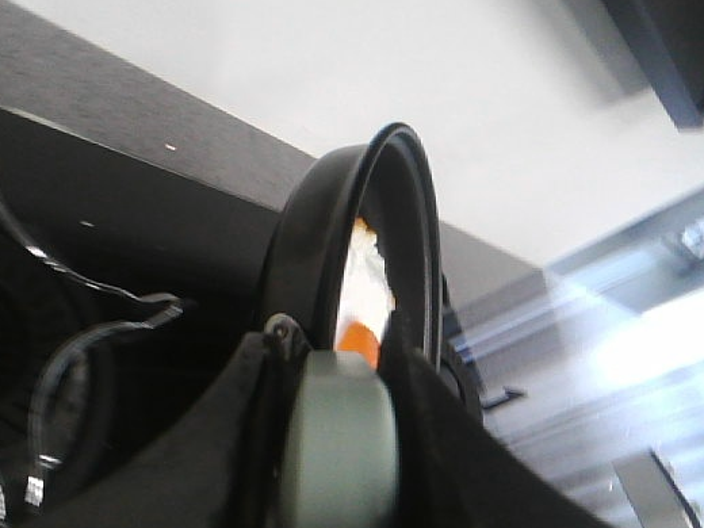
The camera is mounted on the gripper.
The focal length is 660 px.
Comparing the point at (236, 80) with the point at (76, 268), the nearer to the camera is the point at (76, 268).
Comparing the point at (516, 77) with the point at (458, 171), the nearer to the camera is the point at (516, 77).
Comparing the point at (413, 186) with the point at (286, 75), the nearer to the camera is the point at (413, 186).
